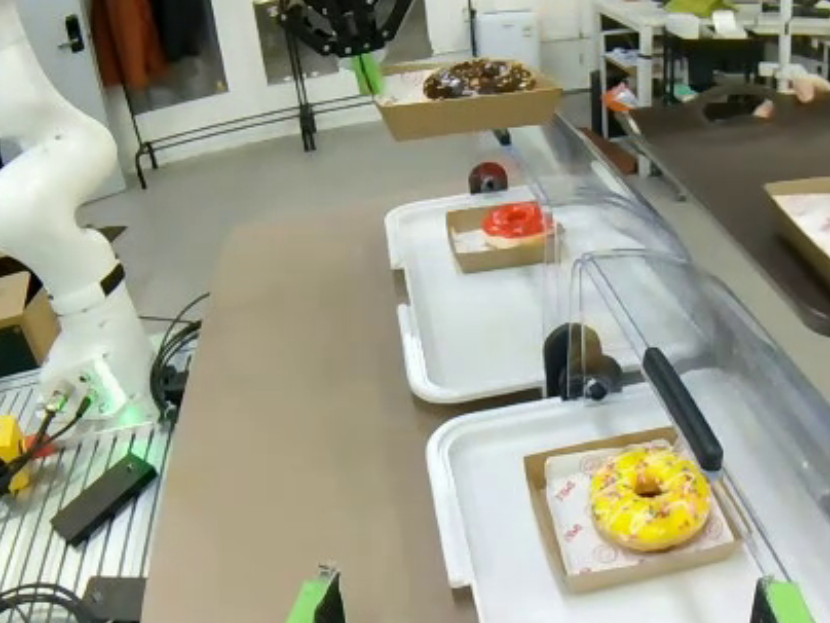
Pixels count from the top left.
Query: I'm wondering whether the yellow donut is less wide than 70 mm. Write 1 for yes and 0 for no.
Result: 0
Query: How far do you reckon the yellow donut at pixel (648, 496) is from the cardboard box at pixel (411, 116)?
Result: 356 mm
